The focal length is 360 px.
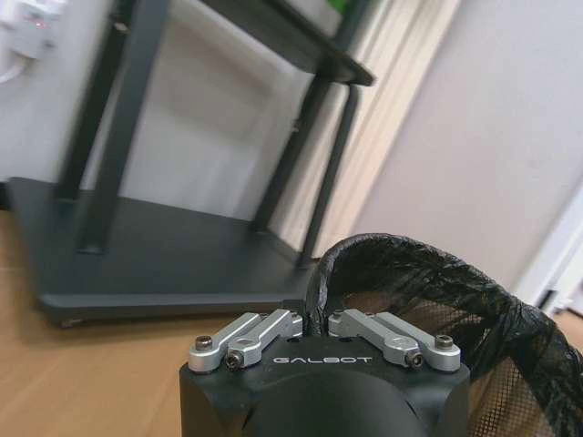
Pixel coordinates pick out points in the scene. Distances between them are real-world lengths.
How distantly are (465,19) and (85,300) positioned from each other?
4.589 feet

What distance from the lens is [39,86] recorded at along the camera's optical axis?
690 millimetres

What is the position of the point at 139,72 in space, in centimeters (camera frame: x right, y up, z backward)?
(-23.2, 22.9, -54.0)

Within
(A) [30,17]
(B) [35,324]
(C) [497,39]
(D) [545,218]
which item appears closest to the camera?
(B) [35,324]

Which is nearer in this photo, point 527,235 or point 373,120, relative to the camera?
point 527,235

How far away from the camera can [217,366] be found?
153 millimetres

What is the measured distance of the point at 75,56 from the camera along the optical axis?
2.310 feet

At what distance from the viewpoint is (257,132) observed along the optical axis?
1079 millimetres

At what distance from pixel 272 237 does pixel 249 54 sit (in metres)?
0.517

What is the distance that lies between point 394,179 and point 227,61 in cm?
72.7

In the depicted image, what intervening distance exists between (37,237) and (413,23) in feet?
3.725

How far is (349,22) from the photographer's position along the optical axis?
940mm

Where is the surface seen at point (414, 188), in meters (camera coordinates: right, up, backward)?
(0.431, 0.127, -1.277)

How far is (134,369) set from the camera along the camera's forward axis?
0.505m

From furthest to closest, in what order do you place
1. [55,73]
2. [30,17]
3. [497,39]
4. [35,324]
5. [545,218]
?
[497,39], [545,218], [55,73], [30,17], [35,324]

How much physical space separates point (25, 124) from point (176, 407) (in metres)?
0.619

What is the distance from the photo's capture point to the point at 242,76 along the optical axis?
0.963m

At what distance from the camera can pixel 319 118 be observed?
1.057 m

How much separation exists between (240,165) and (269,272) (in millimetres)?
407

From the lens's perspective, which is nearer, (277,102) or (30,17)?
(30,17)

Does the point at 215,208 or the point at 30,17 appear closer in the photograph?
the point at 30,17

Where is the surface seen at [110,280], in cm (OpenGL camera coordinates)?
(-26.9, -8.5, -52.8)

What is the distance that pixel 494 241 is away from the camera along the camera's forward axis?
109.8 cm
